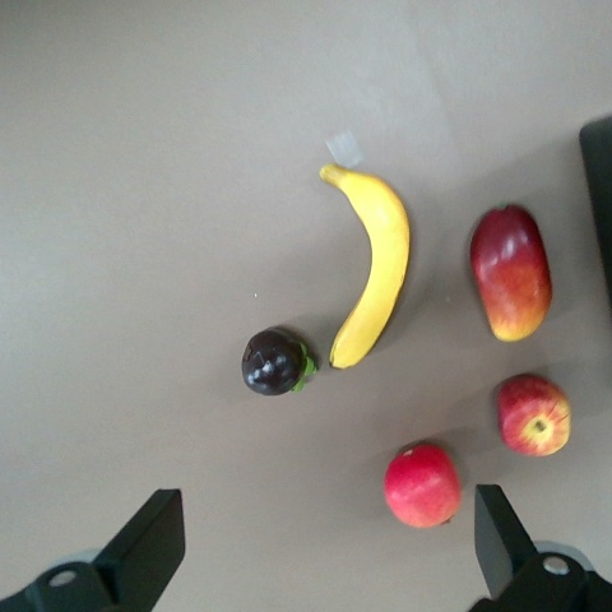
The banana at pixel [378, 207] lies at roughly 422 millimetres from the camera.
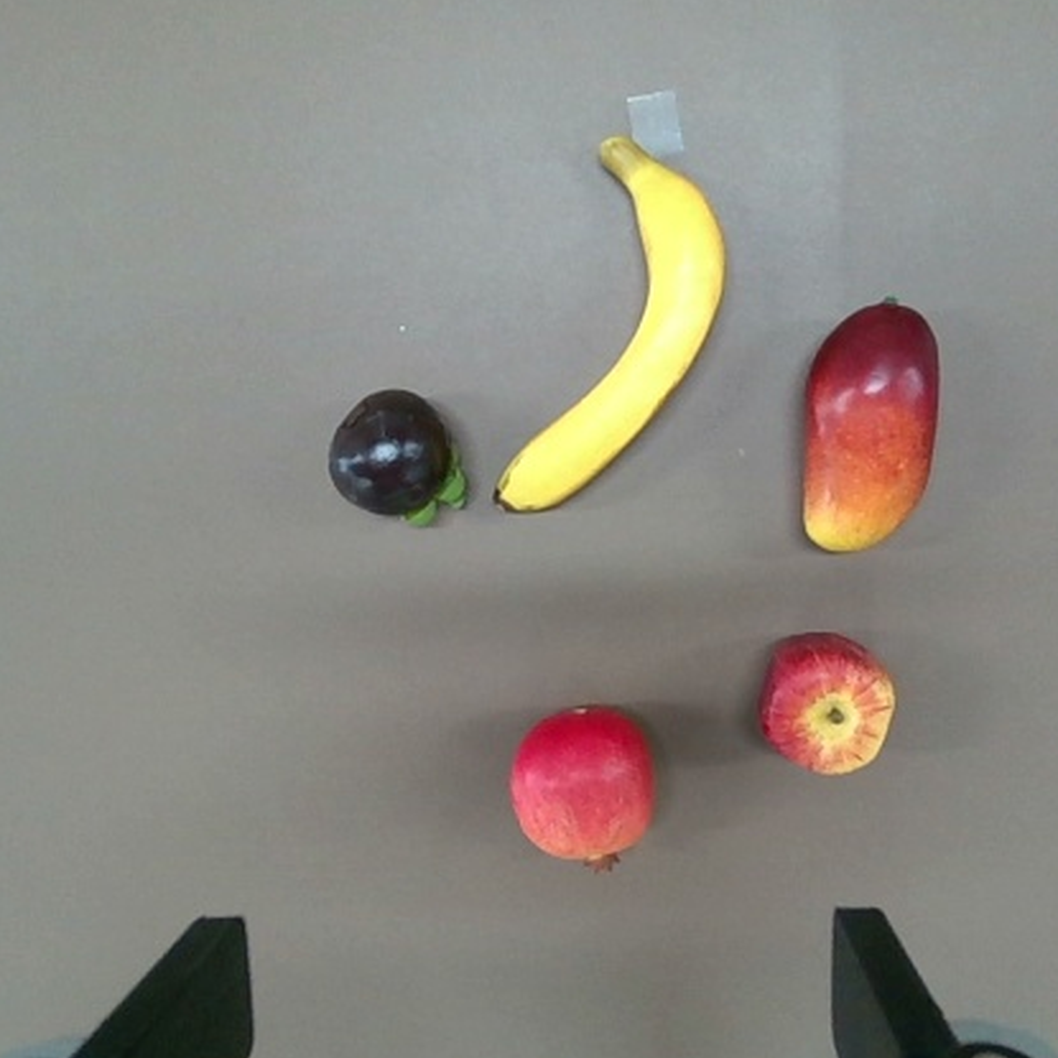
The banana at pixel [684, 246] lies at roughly 467 millimetres from the camera.
